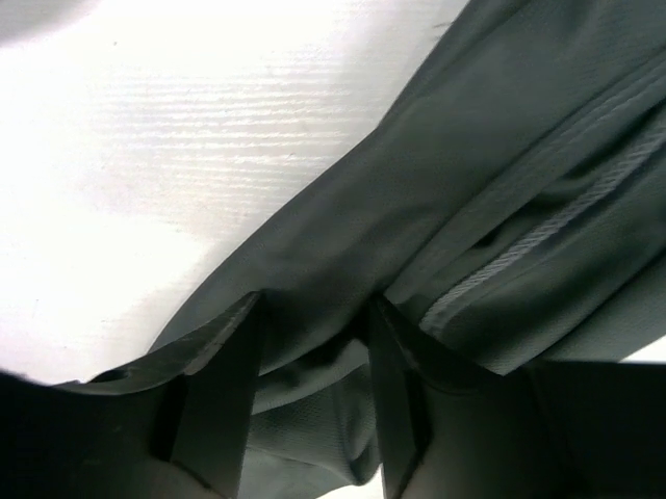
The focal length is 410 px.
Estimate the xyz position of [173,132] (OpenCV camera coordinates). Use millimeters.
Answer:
(-55, -44, 143)

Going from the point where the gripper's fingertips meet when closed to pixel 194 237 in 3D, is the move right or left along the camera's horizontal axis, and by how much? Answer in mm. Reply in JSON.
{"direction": "left", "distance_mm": 47}

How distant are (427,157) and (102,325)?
15.1 cm

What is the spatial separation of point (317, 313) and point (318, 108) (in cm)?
7.2

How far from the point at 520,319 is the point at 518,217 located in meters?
0.039

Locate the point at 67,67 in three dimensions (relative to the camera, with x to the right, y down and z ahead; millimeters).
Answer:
(-88, -64, 135)

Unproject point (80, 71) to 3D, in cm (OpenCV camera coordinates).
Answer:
(-8.4, -6.2, 13.6)

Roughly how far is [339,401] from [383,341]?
66mm

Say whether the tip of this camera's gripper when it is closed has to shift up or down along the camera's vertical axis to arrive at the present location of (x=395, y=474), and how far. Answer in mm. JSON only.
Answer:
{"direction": "down", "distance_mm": 34}

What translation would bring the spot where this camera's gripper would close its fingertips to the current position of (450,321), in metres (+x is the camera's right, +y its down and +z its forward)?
(0.052, 0.008, 0.005)

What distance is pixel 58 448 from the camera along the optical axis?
0.042m

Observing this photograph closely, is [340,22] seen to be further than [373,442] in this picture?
No

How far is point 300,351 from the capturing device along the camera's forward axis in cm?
15.1

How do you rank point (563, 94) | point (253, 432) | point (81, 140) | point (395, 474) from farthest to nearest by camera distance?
point (253, 432)
point (81, 140)
point (563, 94)
point (395, 474)

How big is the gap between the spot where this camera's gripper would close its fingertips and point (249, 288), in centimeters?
2.5

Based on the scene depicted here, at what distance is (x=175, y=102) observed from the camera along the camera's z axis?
13.9cm

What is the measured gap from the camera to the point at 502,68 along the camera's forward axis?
120 millimetres

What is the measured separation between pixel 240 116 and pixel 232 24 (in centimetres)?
2.8

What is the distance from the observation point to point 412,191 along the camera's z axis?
0.134 metres

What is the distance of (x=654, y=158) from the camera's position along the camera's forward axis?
4.99 inches

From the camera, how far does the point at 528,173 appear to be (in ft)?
0.423

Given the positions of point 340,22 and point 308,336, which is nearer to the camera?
point 340,22

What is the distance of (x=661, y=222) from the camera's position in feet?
0.447

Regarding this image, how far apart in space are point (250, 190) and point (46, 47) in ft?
0.264

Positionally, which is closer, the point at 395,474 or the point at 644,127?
the point at 395,474

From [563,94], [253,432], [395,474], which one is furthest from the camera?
[253,432]

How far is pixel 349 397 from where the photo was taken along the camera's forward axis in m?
0.167
